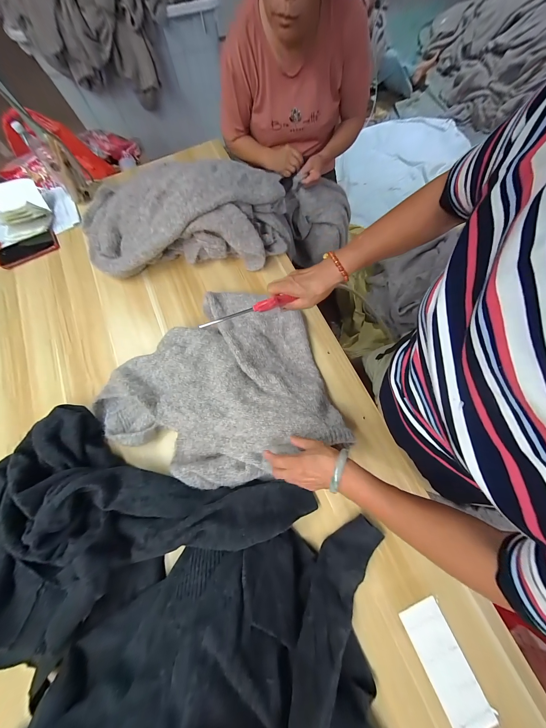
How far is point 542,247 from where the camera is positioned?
6.05 inches

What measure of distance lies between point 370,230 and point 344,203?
2.210 ft

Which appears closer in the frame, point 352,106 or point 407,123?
point 352,106

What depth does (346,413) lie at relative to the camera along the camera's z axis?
21.70 inches

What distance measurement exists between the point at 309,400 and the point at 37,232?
0.97 metres

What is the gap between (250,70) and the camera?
1.984 ft

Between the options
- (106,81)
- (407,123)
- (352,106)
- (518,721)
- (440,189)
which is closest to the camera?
(440,189)

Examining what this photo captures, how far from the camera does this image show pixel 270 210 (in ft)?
2.23

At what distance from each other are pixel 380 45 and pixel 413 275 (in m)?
1.79

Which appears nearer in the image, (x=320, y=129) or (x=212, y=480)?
(x=212, y=480)

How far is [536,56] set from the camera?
1490 mm

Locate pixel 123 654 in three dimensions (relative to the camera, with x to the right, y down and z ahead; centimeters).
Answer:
(-25.4, 49.2, 39.5)

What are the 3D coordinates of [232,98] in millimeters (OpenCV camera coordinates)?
(-119, -771, 675)

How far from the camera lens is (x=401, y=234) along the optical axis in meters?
0.35

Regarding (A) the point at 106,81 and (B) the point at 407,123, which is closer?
(A) the point at 106,81

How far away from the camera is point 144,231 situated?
0.63 meters

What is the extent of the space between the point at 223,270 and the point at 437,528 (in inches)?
27.76

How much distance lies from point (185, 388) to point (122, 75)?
1584mm

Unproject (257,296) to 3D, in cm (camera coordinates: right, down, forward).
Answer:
(-3.9, -17.5, 60.6)

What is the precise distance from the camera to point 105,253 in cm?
66.3

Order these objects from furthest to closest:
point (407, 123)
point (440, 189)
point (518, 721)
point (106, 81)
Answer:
point (407, 123) > point (106, 81) > point (518, 721) > point (440, 189)

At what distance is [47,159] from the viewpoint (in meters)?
0.65

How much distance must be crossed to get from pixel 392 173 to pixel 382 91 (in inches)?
27.70
